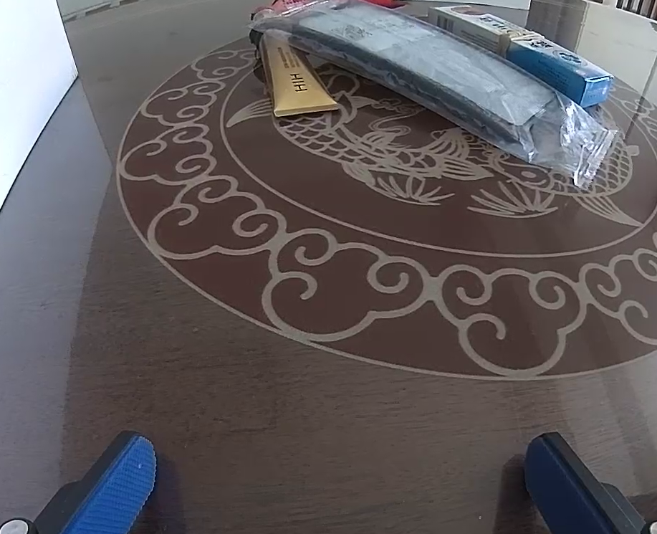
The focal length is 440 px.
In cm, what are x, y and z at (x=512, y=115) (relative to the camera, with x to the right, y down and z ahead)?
(9.2, -7.9, 20.1)

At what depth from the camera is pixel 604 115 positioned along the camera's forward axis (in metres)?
0.235

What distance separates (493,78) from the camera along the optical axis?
0.730ft

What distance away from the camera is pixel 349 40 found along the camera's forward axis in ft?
0.776

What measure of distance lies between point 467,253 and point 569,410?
0.067m

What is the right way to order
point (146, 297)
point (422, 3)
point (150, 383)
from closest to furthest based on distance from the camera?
point (150, 383) → point (146, 297) → point (422, 3)

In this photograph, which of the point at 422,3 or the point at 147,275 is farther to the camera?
the point at 422,3

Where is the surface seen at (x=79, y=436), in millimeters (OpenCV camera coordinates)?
(-77, 50, 113)

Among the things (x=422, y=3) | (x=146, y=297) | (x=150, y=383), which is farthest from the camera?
(x=422, y=3)

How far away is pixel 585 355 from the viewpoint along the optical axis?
0.419 feet

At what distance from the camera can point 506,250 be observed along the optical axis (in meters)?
0.158

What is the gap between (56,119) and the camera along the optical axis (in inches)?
9.71

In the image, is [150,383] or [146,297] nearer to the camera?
[150,383]

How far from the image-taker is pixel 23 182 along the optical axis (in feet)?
0.661

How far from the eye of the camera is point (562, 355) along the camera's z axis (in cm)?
12.8

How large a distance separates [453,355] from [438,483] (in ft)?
0.133

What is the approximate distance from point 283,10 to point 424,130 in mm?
147

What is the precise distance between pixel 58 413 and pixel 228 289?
72 millimetres

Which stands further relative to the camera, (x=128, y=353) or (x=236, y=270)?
(x=236, y=270)

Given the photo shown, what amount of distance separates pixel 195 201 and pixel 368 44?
14.0 cm

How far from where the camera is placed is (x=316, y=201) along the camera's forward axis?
0.175 m

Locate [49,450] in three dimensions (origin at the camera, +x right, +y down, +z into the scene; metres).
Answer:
(-0.088, 0.055, 0.109)

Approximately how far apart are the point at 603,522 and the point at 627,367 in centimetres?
7.9
